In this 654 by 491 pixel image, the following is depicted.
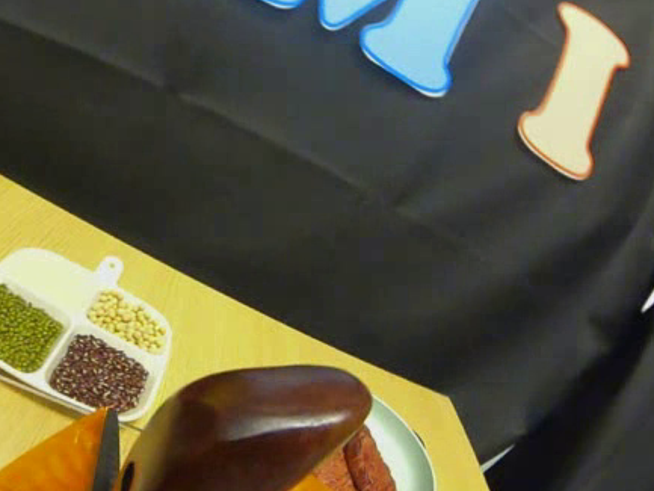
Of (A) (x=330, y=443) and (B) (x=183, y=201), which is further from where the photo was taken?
(B) (x=183, y=201)

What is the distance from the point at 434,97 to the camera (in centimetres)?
62.5

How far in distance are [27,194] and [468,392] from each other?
78.6 centimetres

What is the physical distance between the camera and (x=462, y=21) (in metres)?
0.60

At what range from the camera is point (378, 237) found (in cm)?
67.8

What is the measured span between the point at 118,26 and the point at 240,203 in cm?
28.7

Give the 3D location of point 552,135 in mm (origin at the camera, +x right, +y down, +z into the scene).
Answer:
(378, -178, 702)

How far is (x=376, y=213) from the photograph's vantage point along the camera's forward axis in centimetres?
66.3

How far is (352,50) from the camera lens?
56.7 cm

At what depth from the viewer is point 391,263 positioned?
27.51 inches

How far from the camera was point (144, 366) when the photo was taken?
12.84 inches

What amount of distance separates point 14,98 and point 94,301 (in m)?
0.32

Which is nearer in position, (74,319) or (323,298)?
(74,319)

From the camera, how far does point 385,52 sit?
1.912ft

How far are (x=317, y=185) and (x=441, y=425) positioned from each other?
38.4cm

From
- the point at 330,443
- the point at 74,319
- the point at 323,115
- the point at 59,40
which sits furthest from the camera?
the point at 323,115

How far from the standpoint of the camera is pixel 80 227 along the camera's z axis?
451mm

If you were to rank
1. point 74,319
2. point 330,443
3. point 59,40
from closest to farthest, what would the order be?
point 330,443
point 74,319
point 59,40

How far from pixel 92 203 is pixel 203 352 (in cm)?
28.4

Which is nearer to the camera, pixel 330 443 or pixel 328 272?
pixel 330 443

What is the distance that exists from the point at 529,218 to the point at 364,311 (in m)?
0.31

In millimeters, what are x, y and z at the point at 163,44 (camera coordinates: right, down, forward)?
(-172, -261, 491)

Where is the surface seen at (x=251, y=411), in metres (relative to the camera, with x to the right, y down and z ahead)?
(-0.009, 0.027, 0.065)
